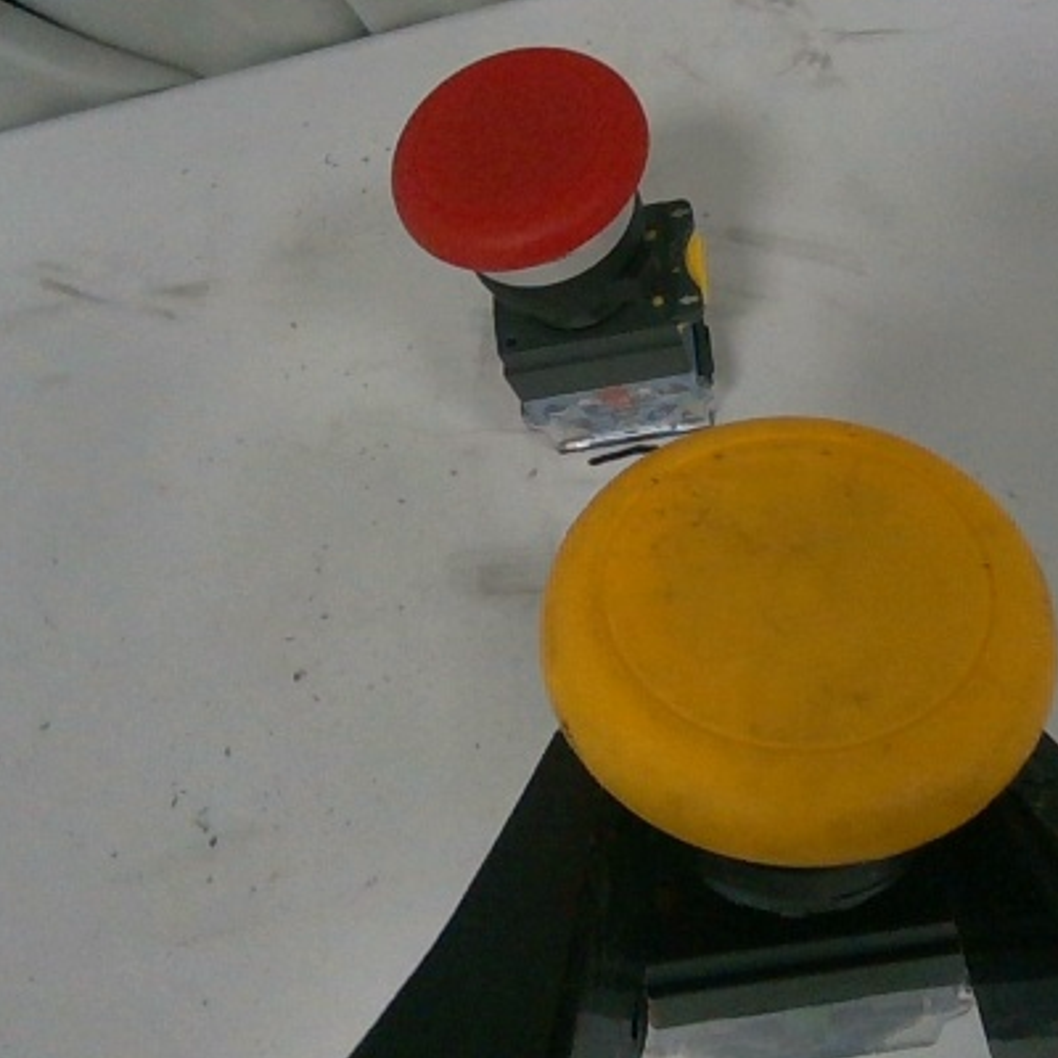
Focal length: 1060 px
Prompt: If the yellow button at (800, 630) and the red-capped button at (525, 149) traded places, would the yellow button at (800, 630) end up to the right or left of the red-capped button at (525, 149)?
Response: Left.

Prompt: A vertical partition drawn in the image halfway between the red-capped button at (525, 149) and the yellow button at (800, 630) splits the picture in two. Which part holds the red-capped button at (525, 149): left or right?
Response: Left.

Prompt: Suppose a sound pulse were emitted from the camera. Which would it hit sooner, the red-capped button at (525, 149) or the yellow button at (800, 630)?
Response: The yellow button.

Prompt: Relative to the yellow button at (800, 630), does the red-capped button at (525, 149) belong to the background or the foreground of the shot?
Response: The background.

